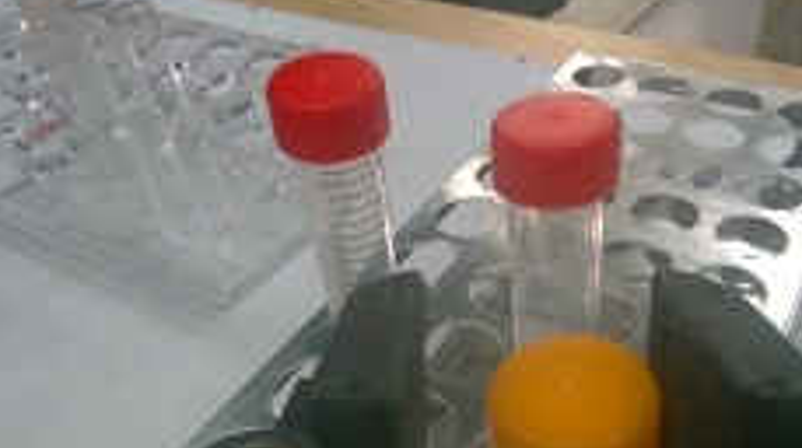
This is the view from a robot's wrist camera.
For a 0.8 cm opening, is the red cap at (327,89) narrow enough?
Options: Yes | No
No
the red cap at (327,89) vs the orange-capped tube at (572,390), which is further away
Options: the orange-capped tube | the red cap
the red cap
How distant is the orange-capped tube at (572,390) from the red cap at (327,89)?
Options: 2.0 cm | 7.9 cm | 4.0 cm | 15.7 cm
7.9 cm
